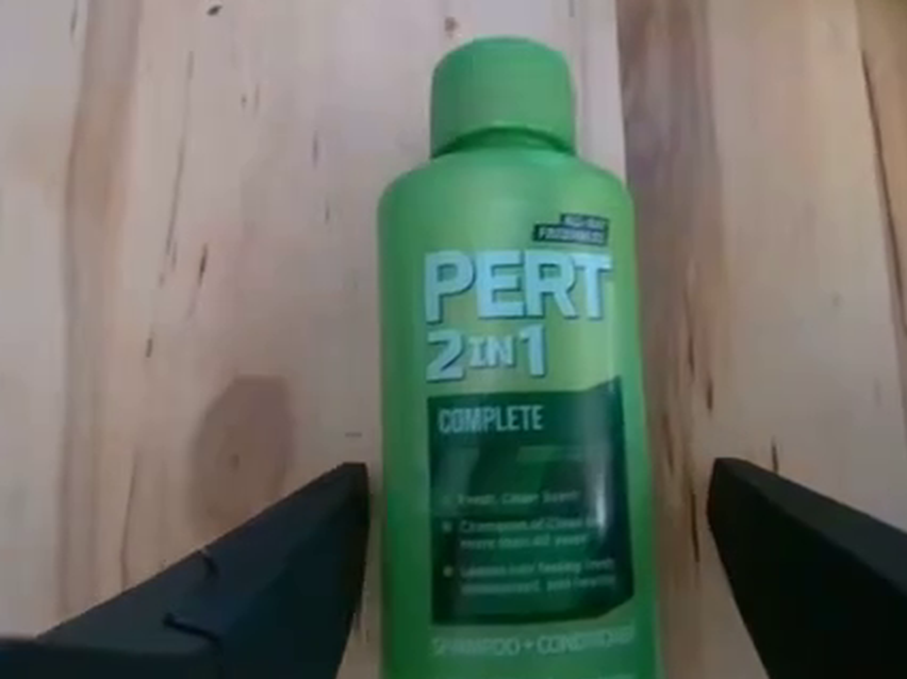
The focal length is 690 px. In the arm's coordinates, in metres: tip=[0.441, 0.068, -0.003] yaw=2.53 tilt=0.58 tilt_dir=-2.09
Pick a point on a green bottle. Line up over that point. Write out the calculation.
Green bottle: pixel (516, 409)
Where the gripper would land: (553, 485)
Error right in the picture ≈ -0.005 m
Error up in the picture ≈ 0.007 m
Picture right, in the arm's axes = (cos(yaw), sin(yaw)) = (cos(2.53), sin(2.53)) = (-0.819, 0.574)
Picture up, in the arm's axes = (-sin(yaw), cos(yaw)) = (-0.574, -0.819)
Move = error right · picture right + error up · picture up = -0.005 · (-0.819, 0.574) + 0.007 · (-0.574, -0.819) = (0.000, -0.009) m
New position = tip + move = (0.441, 0.068) + (0.000, -0.009) = (0.441, 0.059) m
Distance to move = √(0.000² + (-0.009)²) = 0.009 m
Lined up to begin with (within 0.02 m)? 0.009 < 0.02, so yes
